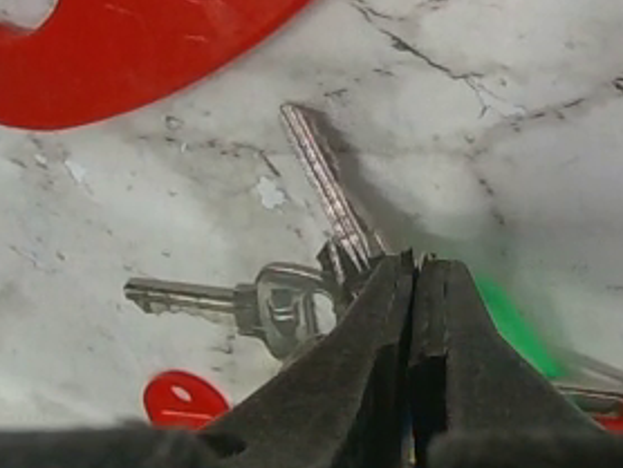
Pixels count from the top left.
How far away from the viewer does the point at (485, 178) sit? Roughly 15.4 cm
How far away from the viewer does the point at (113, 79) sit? Roughly 16.8 cm
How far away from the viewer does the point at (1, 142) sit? Roughly 19.6 cm
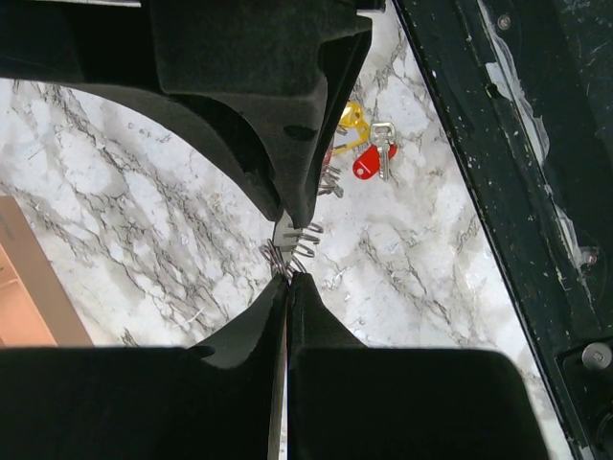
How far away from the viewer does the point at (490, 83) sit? Roughly 34.9 cm
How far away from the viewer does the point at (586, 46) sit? Roughly 34.0 cm
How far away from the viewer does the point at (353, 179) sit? Roughly 36.3 cm
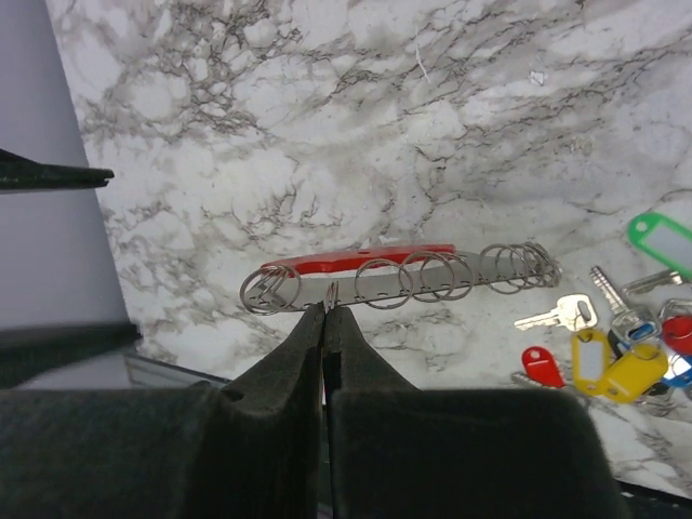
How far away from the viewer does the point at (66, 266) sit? Roughly 62.6 cm
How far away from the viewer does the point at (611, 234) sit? Roughly 25.8 cm
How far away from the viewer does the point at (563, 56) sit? Roughly 24.9 cm
